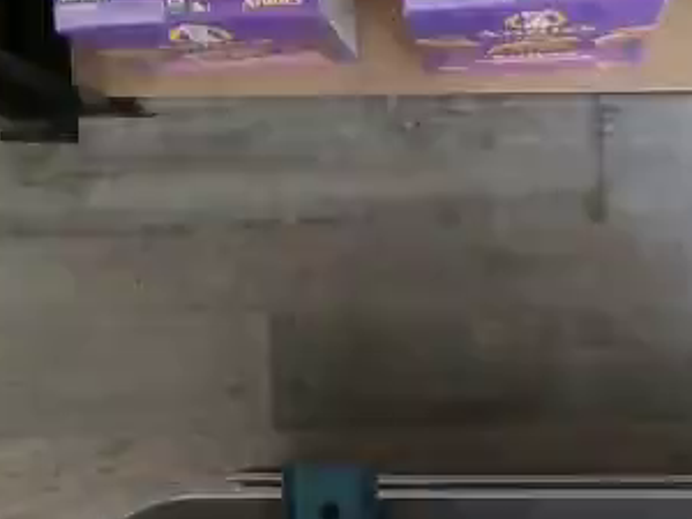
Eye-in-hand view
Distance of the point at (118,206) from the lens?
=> about 106.7cm
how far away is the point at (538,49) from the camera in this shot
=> about 86.9cm
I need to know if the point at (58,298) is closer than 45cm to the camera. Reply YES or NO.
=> NO
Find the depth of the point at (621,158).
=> about 101.4cm
